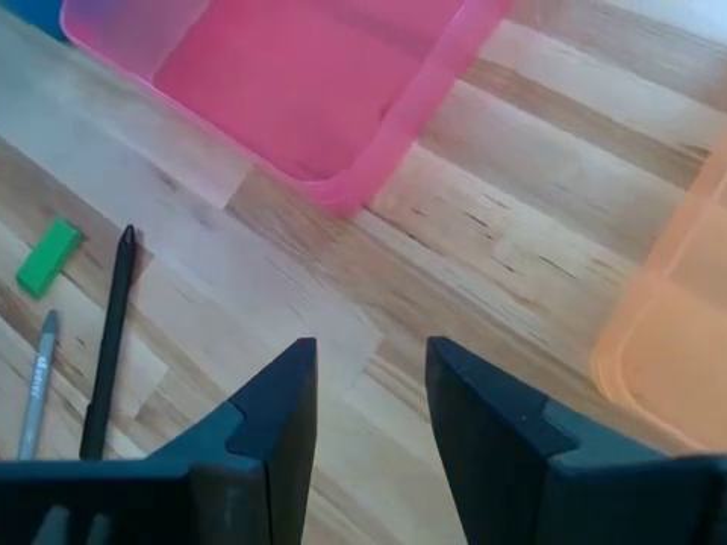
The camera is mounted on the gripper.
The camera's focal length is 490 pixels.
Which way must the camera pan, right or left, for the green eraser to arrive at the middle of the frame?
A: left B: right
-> A: left
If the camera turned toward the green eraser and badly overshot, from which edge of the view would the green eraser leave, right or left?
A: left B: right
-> B: right
